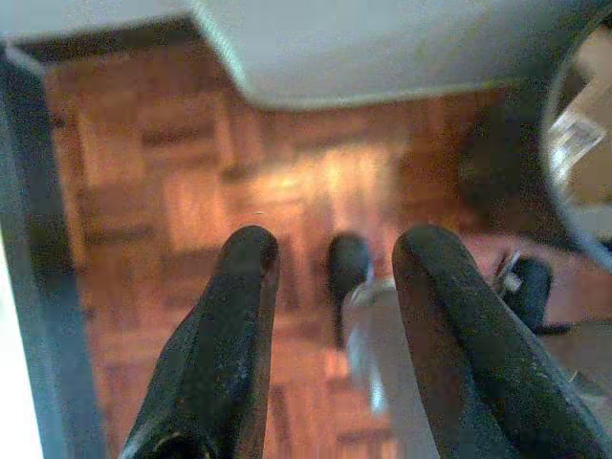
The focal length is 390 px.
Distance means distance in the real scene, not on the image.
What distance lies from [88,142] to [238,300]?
679 millimetres

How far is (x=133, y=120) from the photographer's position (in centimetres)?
62.8

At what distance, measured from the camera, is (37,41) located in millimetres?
567

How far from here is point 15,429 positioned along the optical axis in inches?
20.74

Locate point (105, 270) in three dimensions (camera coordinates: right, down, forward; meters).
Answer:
(-0.336, 0.067, 0.644)

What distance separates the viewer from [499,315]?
6.6 cm

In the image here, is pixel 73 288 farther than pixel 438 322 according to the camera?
Yes

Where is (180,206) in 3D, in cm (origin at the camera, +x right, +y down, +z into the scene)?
(-20.9, -4.0, 63.7)

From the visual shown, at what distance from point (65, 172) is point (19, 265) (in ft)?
0.55

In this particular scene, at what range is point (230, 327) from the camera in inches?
2.48

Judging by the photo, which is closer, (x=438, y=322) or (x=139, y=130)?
(x=438, y=322)

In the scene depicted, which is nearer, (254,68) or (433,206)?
(254,68)

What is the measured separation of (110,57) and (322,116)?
13.88 inches

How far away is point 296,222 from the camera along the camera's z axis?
0.64 meters

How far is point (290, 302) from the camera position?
2.105ft

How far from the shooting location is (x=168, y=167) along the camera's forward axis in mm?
633

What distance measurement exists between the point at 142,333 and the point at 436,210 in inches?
20.82

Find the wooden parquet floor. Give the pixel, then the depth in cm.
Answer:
(191, 191), 63.5 cm
